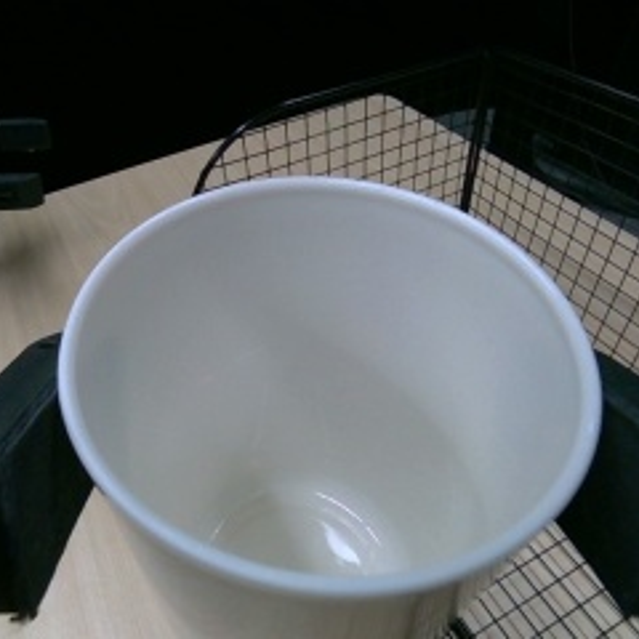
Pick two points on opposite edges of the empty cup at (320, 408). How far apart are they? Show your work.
Real span ~ 5.9 cm
Endpoints: (62, 408), (600, 408)
Apparent span = 600 - 62 = 538 px
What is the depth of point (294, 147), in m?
0.60
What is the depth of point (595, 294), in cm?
40.5
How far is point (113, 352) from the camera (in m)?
0.08
